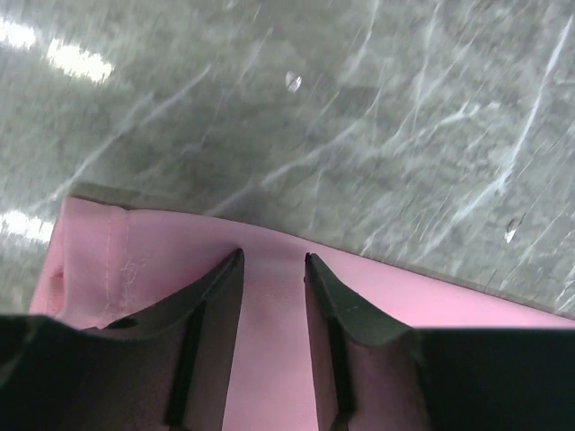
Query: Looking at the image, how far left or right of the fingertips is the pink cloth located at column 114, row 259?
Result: 0.058 m to the left
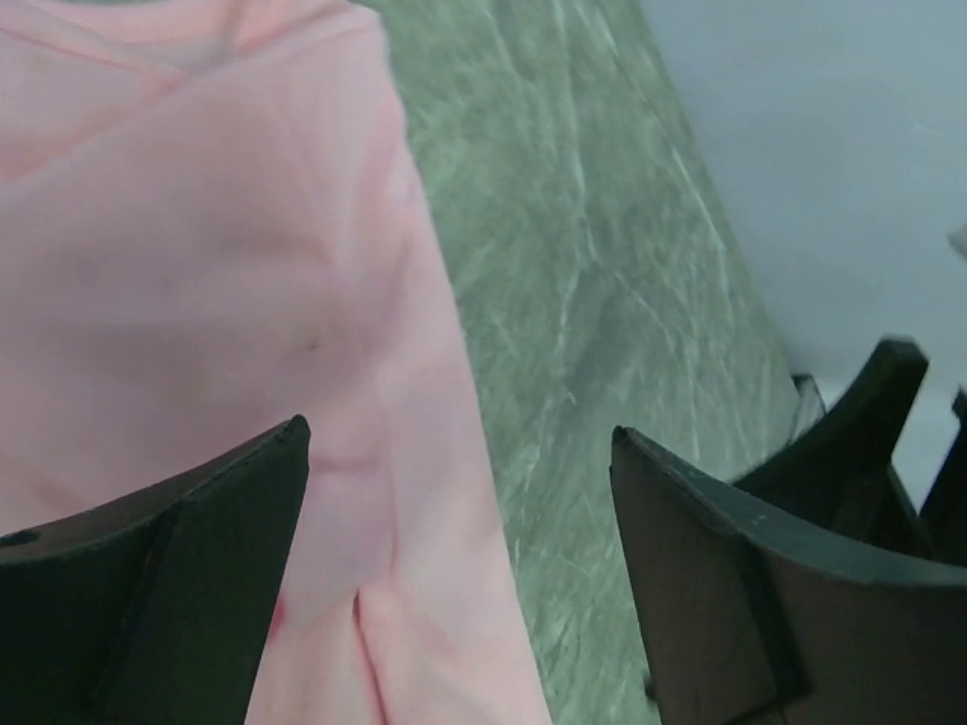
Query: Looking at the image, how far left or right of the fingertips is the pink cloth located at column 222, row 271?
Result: 0.080 m to the left
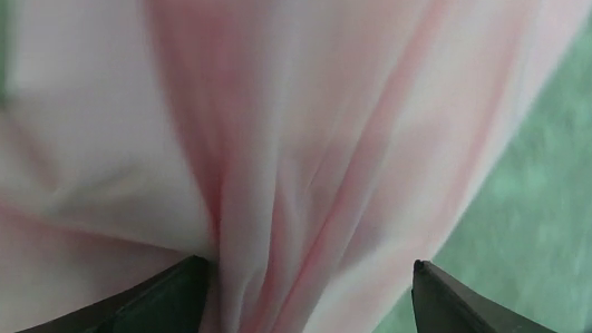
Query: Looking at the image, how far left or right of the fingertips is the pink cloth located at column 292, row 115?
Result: 0.005 m to the left
